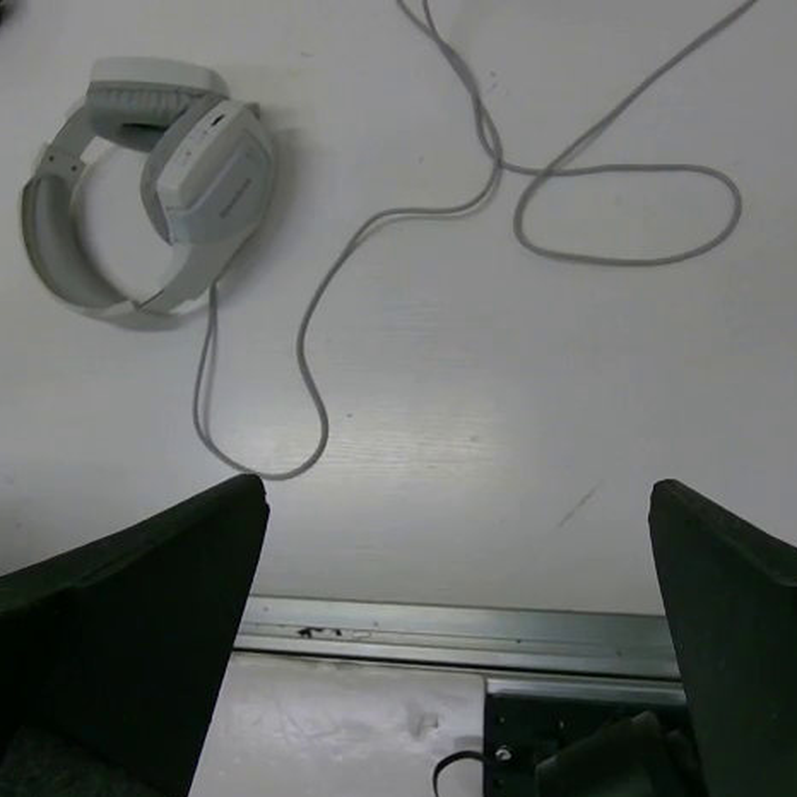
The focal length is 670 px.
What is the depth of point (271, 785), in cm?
47.6
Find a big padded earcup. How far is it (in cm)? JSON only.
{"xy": [132, 115], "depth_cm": 50.7}
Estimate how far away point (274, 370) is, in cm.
53.1
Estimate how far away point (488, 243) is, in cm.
51.2
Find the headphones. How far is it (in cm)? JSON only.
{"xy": [209, 175], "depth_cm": 48.0}
